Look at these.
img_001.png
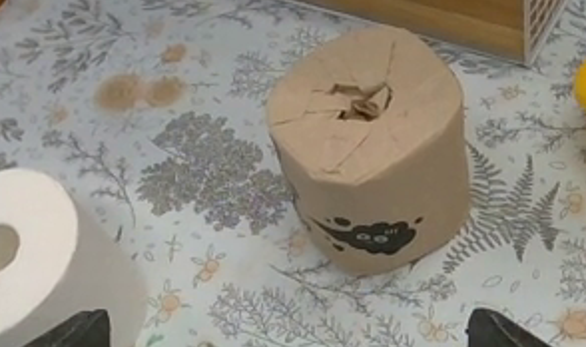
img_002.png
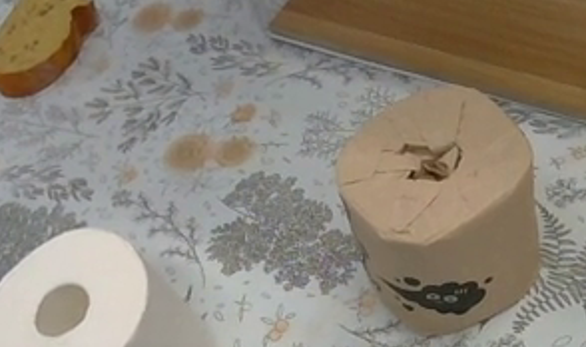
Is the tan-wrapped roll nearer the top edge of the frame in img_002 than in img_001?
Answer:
No
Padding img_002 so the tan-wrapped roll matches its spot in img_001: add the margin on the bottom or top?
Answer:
Bottom
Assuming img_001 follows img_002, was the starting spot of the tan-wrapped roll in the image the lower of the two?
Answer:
Yes
